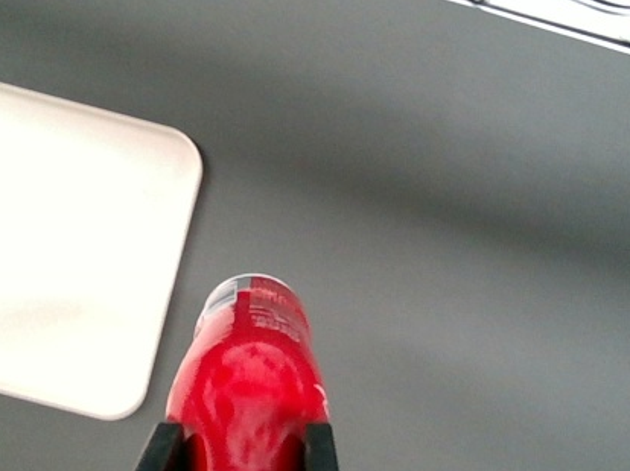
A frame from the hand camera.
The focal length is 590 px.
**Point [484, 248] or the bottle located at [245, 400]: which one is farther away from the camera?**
point [484, 248]

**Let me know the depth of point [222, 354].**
18 centimetres

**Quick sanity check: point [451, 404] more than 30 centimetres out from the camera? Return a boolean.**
true

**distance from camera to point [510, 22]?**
56 centimetres

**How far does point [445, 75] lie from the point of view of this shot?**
55 centimetres

